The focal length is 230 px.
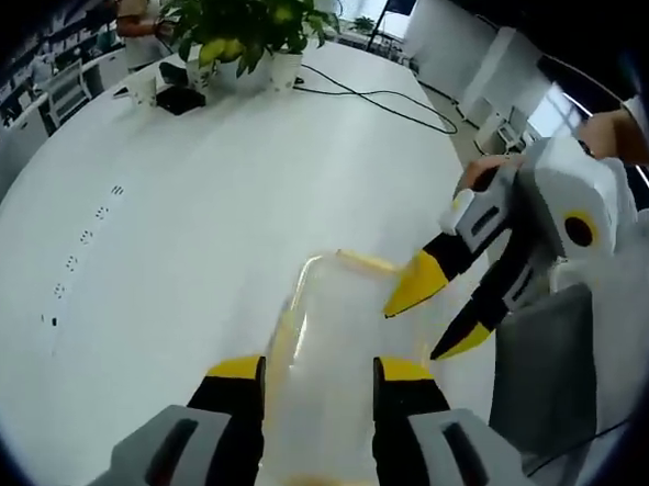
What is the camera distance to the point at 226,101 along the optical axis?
40.1cm

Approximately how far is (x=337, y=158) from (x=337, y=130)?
0.097 metres

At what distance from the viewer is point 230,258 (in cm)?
23.0

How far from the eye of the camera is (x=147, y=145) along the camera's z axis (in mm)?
290

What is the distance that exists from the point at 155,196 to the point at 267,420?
0.962 ft

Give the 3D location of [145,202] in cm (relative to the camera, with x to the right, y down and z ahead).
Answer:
(-23.5, -5.6, 23.6)

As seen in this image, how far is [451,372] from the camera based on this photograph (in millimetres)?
216

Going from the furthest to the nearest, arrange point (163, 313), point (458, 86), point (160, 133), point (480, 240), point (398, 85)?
1. point (458, 86)
2. point (398, 85)
3. point (160, 133)
4. point (163, 313)
5. point (480, 240)

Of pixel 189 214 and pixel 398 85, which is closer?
pixel 189 214

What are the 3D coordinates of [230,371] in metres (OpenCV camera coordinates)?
(-0.039, 0.053, 0.079)

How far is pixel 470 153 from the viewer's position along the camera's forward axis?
8.365 feet

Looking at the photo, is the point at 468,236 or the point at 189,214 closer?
the point at 468,236

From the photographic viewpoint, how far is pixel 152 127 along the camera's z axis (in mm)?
316

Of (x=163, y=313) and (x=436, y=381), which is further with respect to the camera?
(x=436, y=381)

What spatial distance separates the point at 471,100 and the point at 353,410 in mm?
4976

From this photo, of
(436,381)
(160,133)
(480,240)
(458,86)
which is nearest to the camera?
(480,240)

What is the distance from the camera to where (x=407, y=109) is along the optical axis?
0.596 metres

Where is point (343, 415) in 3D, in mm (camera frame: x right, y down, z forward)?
(18, 160, 172)

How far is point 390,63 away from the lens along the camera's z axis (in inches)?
42.79

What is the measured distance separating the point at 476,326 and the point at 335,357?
0.429ft

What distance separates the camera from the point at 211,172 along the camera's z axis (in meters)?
0.285

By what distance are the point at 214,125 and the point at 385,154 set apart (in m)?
0.321

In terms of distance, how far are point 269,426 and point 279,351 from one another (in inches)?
2.91
